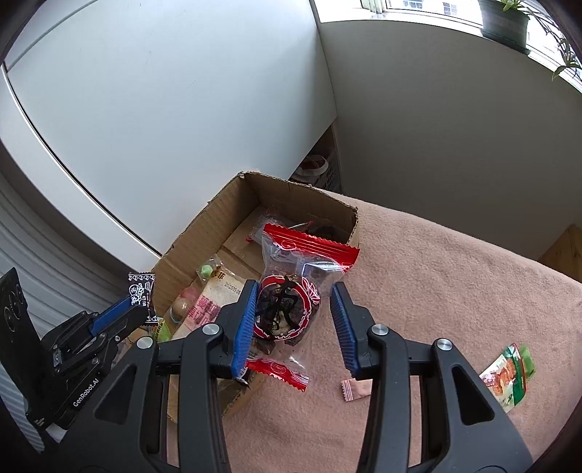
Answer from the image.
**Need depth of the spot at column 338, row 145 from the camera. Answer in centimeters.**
Somewhere near 75.2cm.

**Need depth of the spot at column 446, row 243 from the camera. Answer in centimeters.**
Somewhere near 21.2cm.

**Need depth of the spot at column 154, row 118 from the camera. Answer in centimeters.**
Somewhere near 22.8cm.

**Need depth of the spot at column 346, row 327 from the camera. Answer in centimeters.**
Somewhere near 8.0cm.

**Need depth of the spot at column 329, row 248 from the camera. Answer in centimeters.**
Somewhere near 12.1cm.

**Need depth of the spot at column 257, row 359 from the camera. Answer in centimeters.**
Somewhere near 10.4cm.

